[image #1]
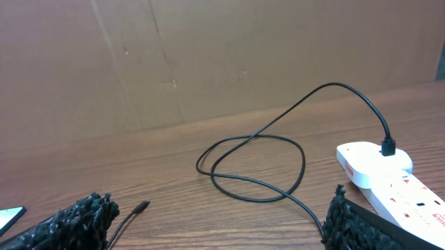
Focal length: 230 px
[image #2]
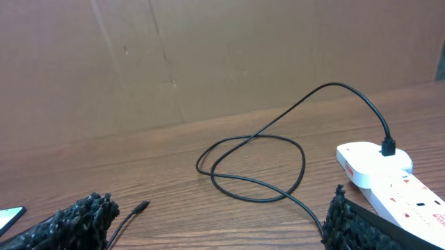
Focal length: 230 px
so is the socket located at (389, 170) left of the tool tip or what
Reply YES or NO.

NO

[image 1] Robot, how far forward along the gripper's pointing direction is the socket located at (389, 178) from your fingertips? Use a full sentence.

The remaining forward travel before the fingers are even with the socket located at (389, 178) is 0.151 m.

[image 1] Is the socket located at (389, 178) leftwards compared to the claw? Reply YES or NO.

NO

